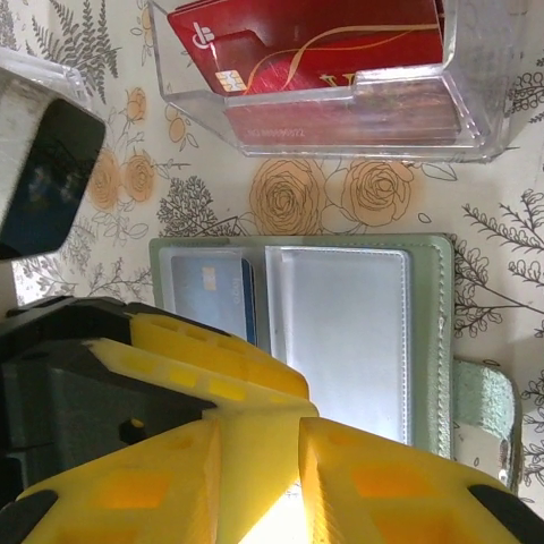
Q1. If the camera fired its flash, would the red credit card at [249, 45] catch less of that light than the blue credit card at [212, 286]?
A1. no

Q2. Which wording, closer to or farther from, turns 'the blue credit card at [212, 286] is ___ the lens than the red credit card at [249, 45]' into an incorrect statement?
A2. closer to

